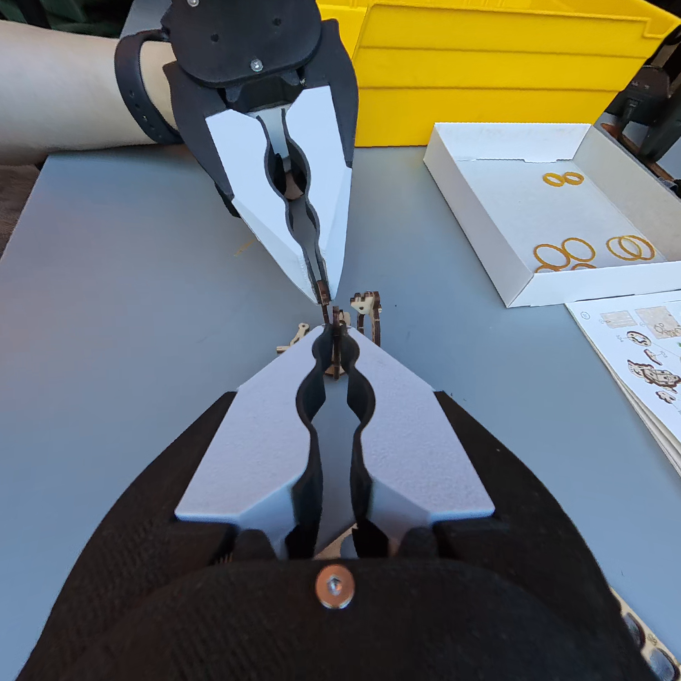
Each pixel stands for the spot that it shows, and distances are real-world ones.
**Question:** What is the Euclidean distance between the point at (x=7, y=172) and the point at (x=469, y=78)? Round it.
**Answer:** 72 inches

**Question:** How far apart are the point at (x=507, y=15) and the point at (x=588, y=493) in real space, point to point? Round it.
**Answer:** 13 inches

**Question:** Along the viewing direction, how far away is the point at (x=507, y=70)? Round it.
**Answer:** 12 inches

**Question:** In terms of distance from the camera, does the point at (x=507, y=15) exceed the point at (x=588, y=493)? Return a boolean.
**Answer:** true

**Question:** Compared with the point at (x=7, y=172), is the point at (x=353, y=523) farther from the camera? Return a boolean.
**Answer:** false

